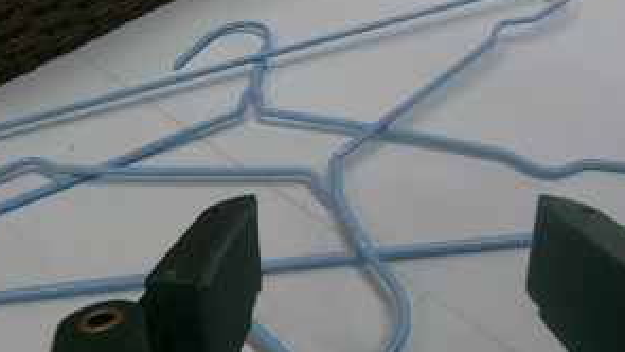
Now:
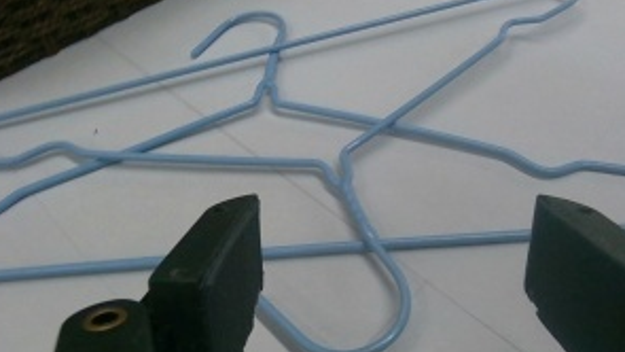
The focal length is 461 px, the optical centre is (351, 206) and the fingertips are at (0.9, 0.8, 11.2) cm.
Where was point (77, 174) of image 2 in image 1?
[50, 191]
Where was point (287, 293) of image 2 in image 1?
[275, 311]
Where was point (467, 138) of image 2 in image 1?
[463, 141]
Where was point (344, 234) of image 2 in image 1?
[336, 244]
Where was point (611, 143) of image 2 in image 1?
[615, 140]
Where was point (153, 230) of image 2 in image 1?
[132, 247]
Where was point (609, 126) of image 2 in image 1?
[611, 123]
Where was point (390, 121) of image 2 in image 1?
[382, 126]
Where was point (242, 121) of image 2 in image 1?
[226, 131]
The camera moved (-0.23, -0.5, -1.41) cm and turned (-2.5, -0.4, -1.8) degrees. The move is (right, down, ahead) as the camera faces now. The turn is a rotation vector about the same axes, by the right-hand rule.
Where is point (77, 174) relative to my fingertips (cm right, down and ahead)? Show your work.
Same point in image 1: (50, 191)
Lens distortion: small
Without the rotation = (50, 191) rotated by (2.5, 0.4, 1.8) degrees = (55, 162)
Shift in x = 55 - 77 = -22 px
Pixels from centre = 55 - 351 = -296 px
Depth = (focal length * move right - pixels from centre * move ahead) / shift = (461 * (-0.23) - (-296) * (-1.41)) / (-22) = (-106.03 - 417.36) / (-22) = -523.39 / (-22) = 23.8 cm
Right of the camera: about -14.3 cm
Down from the camera: about -1.7 cm
From the fingertips = (right, down, depth) - fingertips = (-14.3, -1.7, 23.8) - (0.9, 0.8, 11.2) = (-15.2, -2.5, 12.6) cm
Is that point where the fingertips would close? no
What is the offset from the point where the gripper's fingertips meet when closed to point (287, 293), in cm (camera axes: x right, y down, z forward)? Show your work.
Same point in image 1: (275, 311)
Lens distortion: small
Without the rotation = (275, 311) rotated by (2.5, 0.4, 1.8) degrees = (276, 288)
Shift in x = 276 - 287 = -11 px
Pixels from centre = 276 - 351 = -75 px
Depth = (focal length * move right - pixels from centre * move ahead) / shift = (461 * (-0.23) - (-75) * (-1.41)) / (-11) = (-106.03 - 105.75) / (-11) = -211.78 / (-11) = 19.3 cm
Right of the camera = (x - centre x) * depth / focal length = (287 - 351) * 19.3 / 461 = -2.7 cm
Down from the camera = (y - centre y) * depth / focal length = (293 - 206) * 19.3 / 461 = 3.6 cm
From the fingertips = (right, down, depth) - fingertips = (-2.7, 3.6, 19.3) - (0.9, 0.8, 11.2) = (-3.6, 2.8, 8.1) cm
Is that point where the fingertips would close? no
